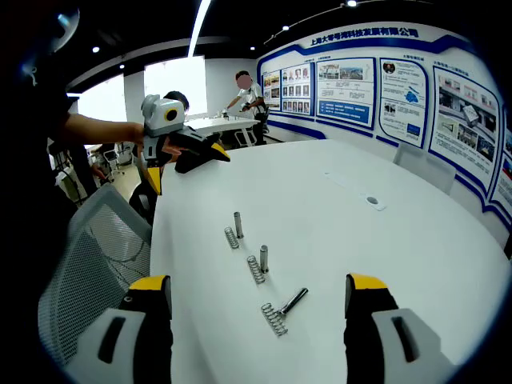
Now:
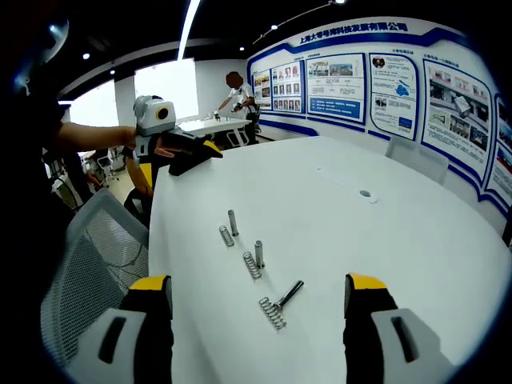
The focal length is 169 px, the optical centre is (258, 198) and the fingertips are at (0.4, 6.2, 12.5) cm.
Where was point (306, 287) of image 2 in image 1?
[310, 293]
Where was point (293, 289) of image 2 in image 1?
[297, 296]
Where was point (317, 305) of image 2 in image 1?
[320, 312]
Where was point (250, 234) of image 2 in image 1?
[255, 235]
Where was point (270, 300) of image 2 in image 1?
[272, 306]
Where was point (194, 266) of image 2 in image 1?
[197, 267]
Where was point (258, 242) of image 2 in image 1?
[263, 246]
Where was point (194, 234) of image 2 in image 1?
[199, 234]
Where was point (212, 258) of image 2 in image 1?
[216, 259]
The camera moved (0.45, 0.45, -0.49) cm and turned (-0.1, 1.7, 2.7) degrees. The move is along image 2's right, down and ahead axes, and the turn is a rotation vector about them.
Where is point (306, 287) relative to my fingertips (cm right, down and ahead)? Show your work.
Match in image 1: (310, 293)
Lens distortion: too large to triangulate
Depth ≈ 23.0 cm
Right of the camera ≈ 7.4 cm
Down from the camera ≈ 13.8 cm
Offset = (right, down, depth) - fingertips = (7.4, 13.8, 23.0) - (0.4, 6.2, 12.5) = (7.0, 7.6, 10.5) cm
Between the fingers? no
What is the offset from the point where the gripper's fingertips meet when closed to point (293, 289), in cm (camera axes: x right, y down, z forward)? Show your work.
Match in image 1: (297, 296)
Lens distortion: too large to triangulate
Depth ≈ 22.2 cm
Right of the camera ≈ 5.1 cm
Down from the camera ≈ 13.5 cm
Offset = (right, down, depth) - fingertips = (5.1, 13.5, 22.2) - (0.4, 6.2, 12.5) = (4.7, 7.3, 9.7) cm
Between the fingers? no
